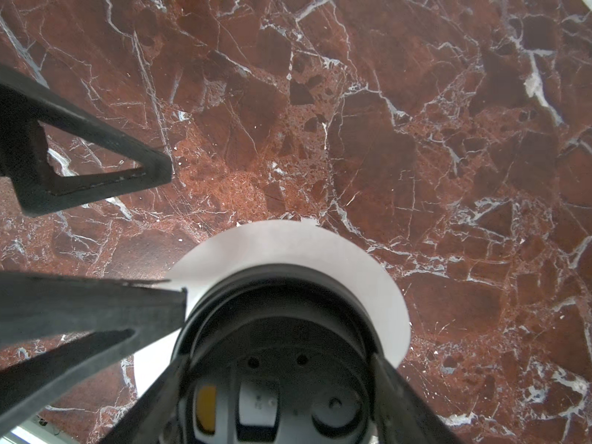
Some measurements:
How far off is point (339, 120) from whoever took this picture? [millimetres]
About 281mm.
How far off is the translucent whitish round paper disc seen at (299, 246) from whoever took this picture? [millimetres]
About 106mm.
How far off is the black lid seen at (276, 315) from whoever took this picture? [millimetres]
About 84mm.
